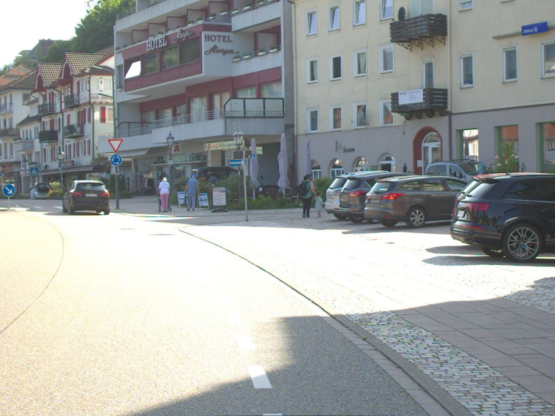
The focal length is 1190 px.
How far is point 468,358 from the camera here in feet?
34.6

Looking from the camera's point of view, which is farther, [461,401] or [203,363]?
[203,363]

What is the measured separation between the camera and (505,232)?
22251 mm

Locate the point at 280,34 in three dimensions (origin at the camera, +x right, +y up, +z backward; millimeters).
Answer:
(195, 11072, -76485)

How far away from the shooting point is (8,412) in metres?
8.15

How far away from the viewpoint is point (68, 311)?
14.5 metres

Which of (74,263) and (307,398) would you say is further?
(74,263)

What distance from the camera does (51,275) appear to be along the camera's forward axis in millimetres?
19971

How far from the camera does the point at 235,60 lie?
7886 centimetres

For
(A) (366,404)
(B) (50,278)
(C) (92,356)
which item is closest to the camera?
(A) (366,404)

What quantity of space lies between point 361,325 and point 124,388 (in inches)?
189

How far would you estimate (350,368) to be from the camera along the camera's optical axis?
33.0 ft

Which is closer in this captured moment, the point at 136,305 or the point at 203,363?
the point at 203,363

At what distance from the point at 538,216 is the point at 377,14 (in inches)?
1709

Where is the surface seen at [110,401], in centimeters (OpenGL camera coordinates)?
(-120, -139, -857)

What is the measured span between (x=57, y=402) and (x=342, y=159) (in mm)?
59435

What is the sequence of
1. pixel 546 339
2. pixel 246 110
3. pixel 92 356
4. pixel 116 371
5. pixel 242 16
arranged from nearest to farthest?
pixel 116 371 → pixel 92 356 → pixel 546 339 → pixel 246 110 → pixel 242 16

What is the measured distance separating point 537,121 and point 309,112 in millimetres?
19619

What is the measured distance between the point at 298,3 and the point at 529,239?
52100mm

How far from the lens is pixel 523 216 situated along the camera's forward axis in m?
22.2

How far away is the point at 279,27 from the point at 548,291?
62.7 metres

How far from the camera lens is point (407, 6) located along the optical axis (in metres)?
62.2

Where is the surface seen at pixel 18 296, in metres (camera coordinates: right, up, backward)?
(-3.60, -1.23, -16.56)
